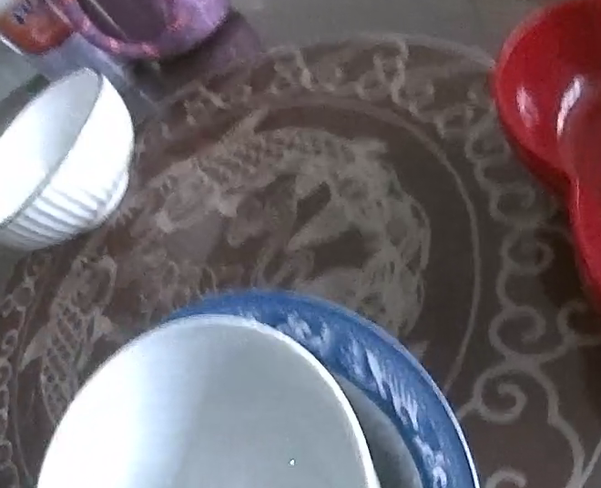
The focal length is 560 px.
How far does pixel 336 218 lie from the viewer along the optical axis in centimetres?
23.6

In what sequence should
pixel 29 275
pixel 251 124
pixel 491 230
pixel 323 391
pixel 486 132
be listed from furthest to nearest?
pixel 29 275 → pixel 251 124 → pixel 486 132 → pixel 491 230 → pixel 323 391

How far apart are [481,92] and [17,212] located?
227 mm

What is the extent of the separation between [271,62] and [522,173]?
0.176m

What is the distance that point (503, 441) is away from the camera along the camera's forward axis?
0.518 ft

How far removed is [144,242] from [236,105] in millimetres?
94

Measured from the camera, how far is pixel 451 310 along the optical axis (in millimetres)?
190

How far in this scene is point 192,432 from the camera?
15.8 cm

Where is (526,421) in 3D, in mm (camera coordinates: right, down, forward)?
(70, 53, 158)

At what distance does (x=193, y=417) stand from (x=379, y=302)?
82mm

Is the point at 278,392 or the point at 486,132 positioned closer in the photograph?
the point at 278,392

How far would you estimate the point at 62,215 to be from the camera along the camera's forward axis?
0.277 metres

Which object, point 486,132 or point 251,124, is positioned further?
point 251,124

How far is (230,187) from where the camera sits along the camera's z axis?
0.920 feet

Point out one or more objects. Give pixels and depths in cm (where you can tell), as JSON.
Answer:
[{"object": "blue-rimmed plate", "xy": [425, 429], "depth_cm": 12.8}, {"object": "white ribbed bowl", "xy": [53, 165]}, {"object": "plain white plate", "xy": [208, 482], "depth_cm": 15.2}]

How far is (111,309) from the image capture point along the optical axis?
0.279 m

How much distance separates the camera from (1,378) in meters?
0.305

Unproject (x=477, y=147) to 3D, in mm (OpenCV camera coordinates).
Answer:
(71, -42, 223)
